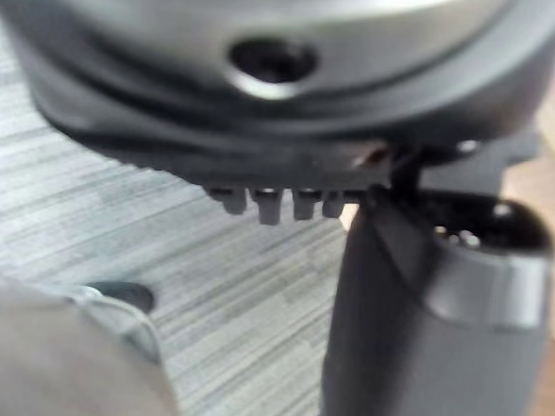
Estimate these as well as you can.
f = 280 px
| the spot at (92,252) depth from viewpoint | 49.3 cm |
| the spot at (331,271) or the spot at (395,43) nearer camera | the spot at (395,43) |
| real distance the spot at (217,267) to the spot at (92,252) | 20.7 cm |
| distance from camera to the spot at (333,374) | 6.5 cm |
